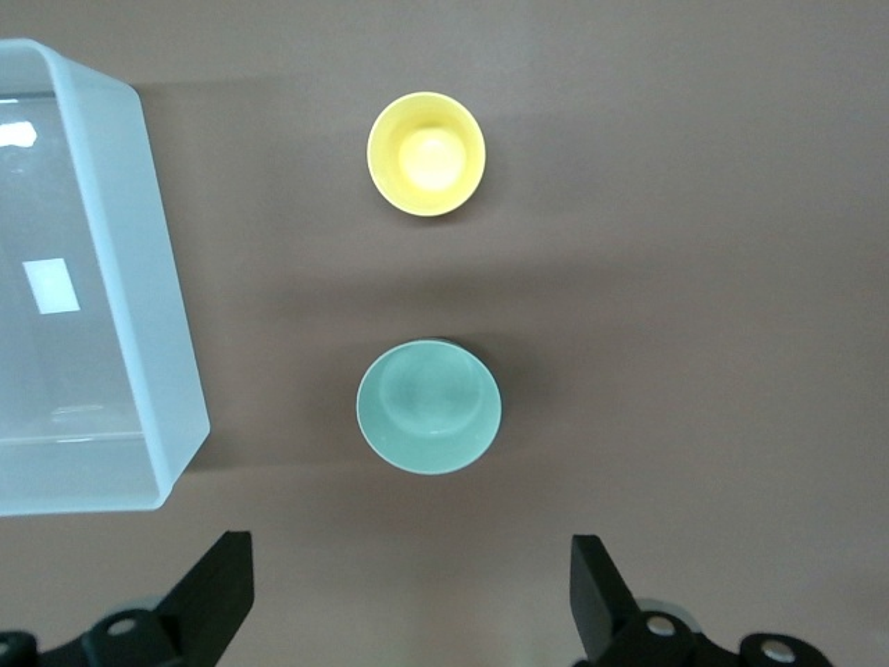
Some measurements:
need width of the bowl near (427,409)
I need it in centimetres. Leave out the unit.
12.3

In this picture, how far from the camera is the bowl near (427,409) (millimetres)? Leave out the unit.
492

